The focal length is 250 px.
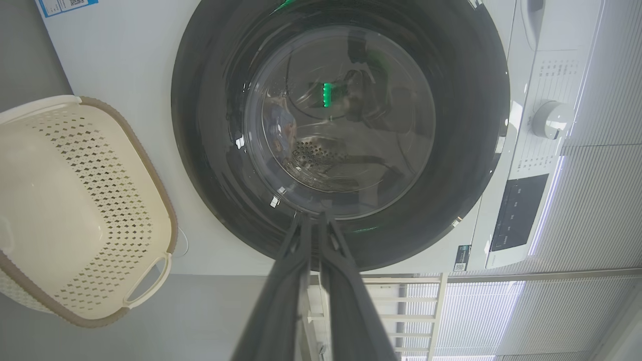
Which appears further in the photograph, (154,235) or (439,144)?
(154,235)

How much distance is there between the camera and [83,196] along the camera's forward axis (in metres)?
0.416

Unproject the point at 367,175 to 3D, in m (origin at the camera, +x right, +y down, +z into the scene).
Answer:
(0.076, -0.030, 0.424)

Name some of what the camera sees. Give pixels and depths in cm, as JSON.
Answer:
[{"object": "door", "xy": [466, 125], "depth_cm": 34.8}, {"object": "dial", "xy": [549, 119], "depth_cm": 36.4}]

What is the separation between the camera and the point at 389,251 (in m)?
0.428

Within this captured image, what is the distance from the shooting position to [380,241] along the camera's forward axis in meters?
0.427

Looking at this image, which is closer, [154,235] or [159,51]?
[159,51]

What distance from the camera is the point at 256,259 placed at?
51.0 cm

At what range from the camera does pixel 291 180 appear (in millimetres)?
446

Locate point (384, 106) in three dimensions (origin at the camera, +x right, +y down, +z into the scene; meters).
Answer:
(0.096, -0.136, 0.382)

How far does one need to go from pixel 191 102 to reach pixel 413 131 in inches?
13.36

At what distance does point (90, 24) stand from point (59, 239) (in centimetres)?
34.9

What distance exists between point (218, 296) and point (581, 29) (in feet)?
3.572

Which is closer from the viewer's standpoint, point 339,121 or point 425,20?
point 425,20

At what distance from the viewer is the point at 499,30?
330mm

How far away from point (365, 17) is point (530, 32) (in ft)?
0.788

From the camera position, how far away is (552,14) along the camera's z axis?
1.067 ft

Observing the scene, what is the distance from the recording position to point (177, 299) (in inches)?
26.10
